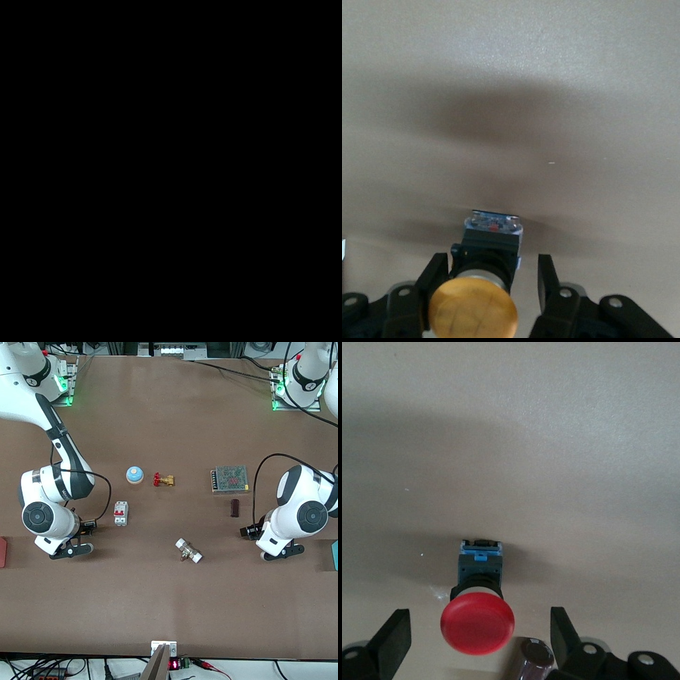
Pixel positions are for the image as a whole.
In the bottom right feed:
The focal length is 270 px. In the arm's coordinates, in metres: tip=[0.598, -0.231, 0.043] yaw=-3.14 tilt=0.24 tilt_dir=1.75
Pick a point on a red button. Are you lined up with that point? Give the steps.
Red button: at (478, 626)
Going straight down, the gripper lands at: (481, 617)
Error right in the image ≈ -0.001 m
Error up in the image ≈ 0.013 m, ignoring height (the point only appears below the landing spot because of the viewpoint)
Image right, in the arm's axes = (cos(yaw), sin(yaw)) = (cos(-3.14), sin(-3.14)) = (-1.000, -0.002)
Image up, in the arm's axes = (-sin(yaw), cos(yaw)) = (0.002, -1.000)
Move = error right × image right + error up × image up = -0.001 × (-1.000, -0.002) + 0.013 × (0.002, -1.000) = (0.001, -0.013) m
Goal = tip + move = (0.598, -0.231) + (0.001, -0.013) = (0.599, -0.244) m
Length of the move = √(0.001² + (-0.013)²) = 0.013 m
Lined up (within 0.02 m)? 0.013 < 0.02, so yes
